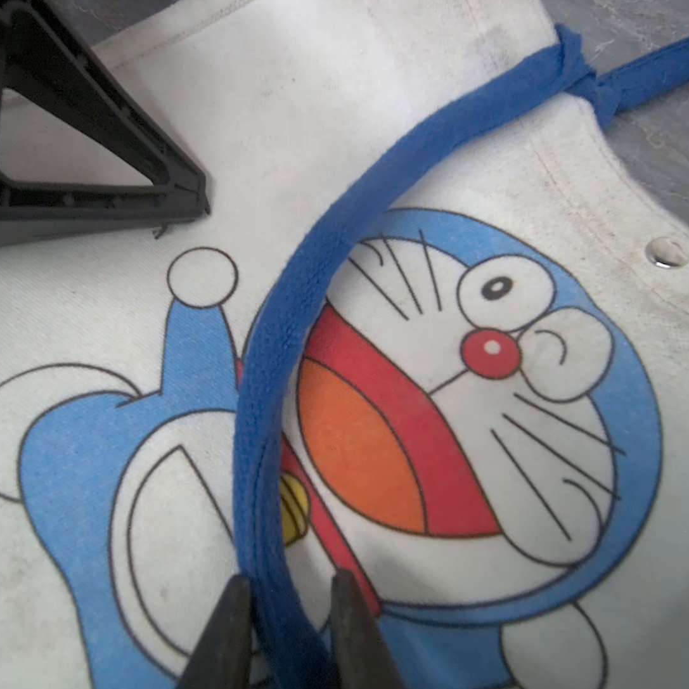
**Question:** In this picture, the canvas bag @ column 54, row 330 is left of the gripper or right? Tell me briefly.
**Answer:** It's left for the canvas bag.

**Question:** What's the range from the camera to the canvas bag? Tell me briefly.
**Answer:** 13.1 centimeters.

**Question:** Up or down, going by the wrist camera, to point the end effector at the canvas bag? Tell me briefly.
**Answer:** Up, as the camera sees it.

